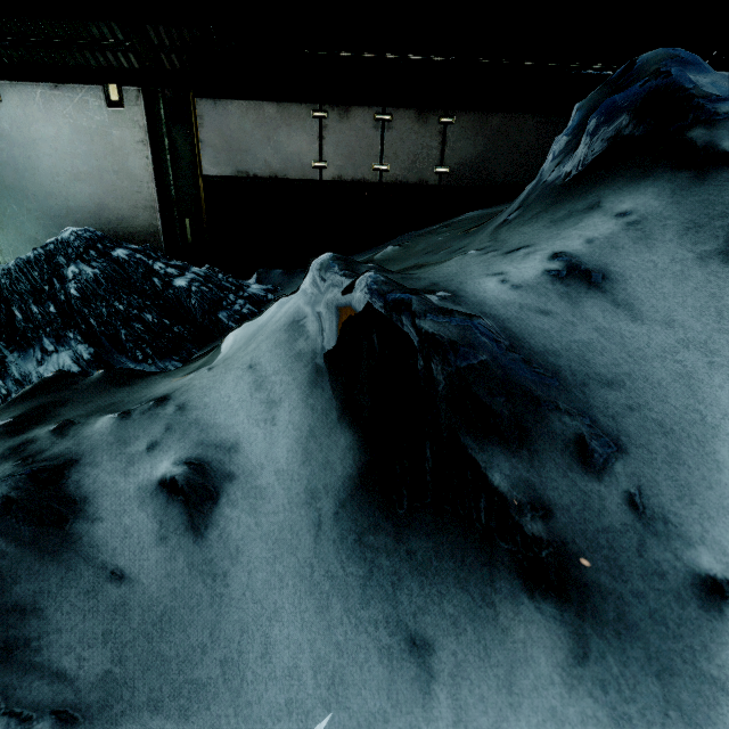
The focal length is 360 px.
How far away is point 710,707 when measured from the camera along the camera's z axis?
0.65 meters

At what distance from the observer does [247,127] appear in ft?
10.1

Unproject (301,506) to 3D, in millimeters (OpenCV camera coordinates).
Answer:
(-189, 424, 1091)

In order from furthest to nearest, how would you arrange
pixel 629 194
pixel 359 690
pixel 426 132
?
pixel 426 132, pixel 629 194, pixel 359 690

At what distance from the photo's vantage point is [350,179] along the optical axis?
10.6ft

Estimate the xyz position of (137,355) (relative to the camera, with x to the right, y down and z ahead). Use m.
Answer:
(-1.43, -0.05, 2.29)

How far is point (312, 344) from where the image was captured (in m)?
1.34

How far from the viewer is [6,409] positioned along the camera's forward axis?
1.56 m

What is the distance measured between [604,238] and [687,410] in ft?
2.03

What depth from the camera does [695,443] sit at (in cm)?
84

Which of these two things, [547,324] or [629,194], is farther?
[629,194]

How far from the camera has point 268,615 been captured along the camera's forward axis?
972 millimetres

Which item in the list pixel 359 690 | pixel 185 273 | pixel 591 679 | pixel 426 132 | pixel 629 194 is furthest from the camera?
pixel 426 132

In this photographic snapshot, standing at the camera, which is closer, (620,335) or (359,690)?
(359,690)

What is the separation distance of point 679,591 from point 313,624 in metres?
0.81

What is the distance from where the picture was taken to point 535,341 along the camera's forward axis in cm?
101

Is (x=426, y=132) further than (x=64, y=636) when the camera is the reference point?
Yes

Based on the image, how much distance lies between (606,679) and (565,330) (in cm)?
79

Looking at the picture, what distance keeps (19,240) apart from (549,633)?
4.76m

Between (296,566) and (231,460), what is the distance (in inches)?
16.0

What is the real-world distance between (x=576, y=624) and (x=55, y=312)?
3148mm

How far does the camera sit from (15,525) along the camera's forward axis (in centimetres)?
105

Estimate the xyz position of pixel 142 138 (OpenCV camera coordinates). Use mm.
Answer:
(-1885, -1924, 3102)
